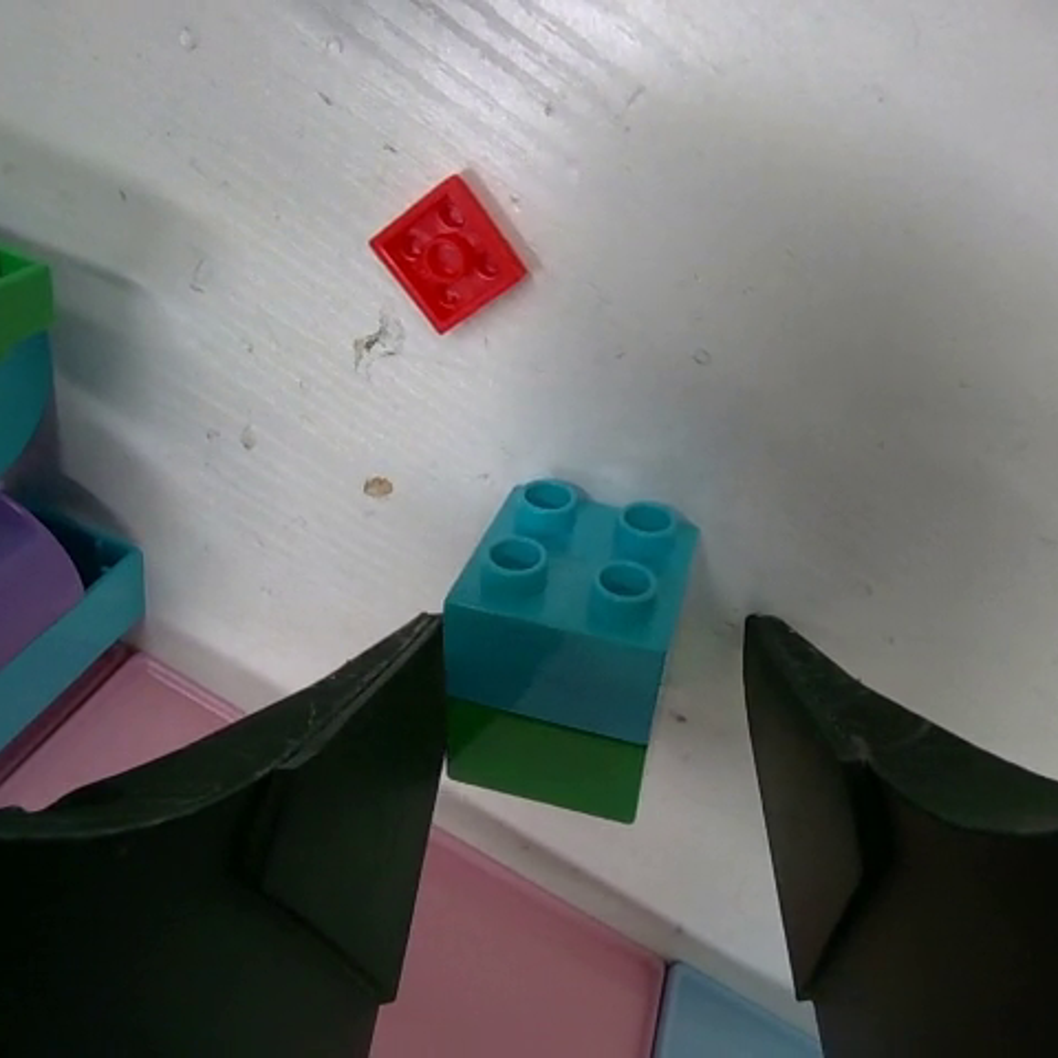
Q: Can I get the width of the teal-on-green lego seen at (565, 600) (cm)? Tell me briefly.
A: The teal-on-green lego seen at (565, 600) measures 3.2 cm across.
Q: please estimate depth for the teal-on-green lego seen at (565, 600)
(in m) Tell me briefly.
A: The depth of the teal-on-green lego seen at (565, 600) is 0.123 m.
